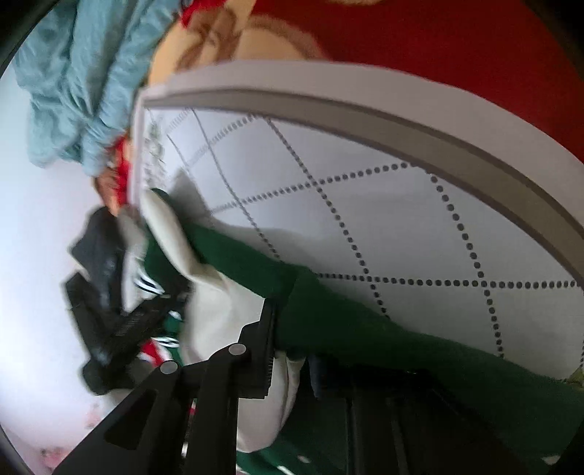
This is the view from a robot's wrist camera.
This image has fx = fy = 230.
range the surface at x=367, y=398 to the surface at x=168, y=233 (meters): 0.16
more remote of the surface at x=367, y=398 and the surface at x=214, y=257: surface at x=214, y=257
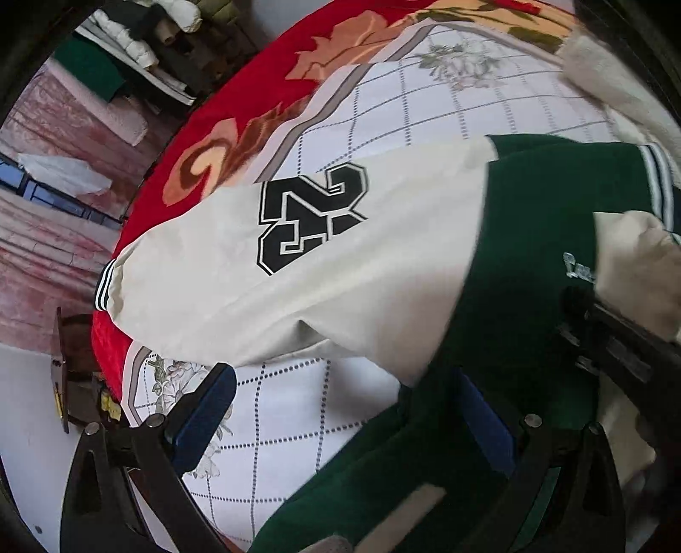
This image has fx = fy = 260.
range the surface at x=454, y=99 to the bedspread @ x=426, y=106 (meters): 0.03
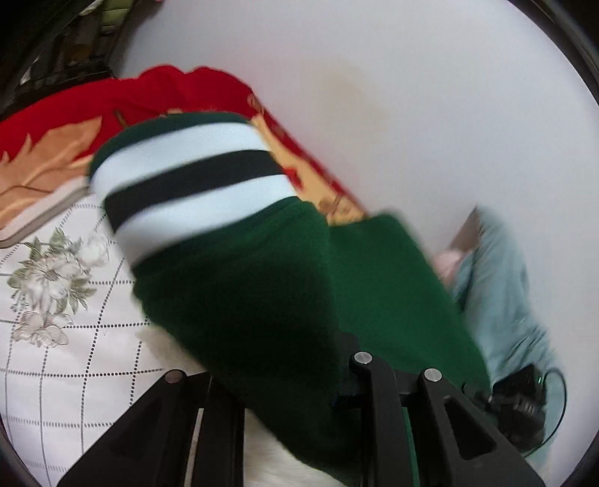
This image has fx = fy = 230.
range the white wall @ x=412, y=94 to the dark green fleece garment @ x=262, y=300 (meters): 0.67
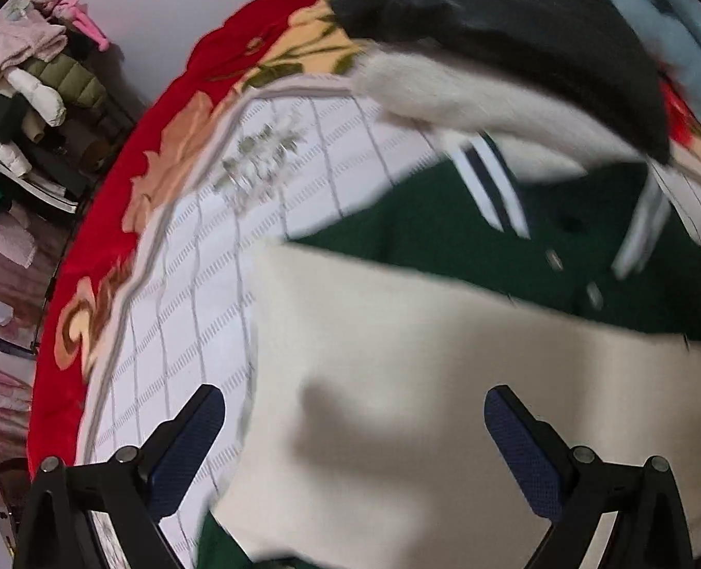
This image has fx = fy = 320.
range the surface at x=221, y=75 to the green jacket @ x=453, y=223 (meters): 0.56
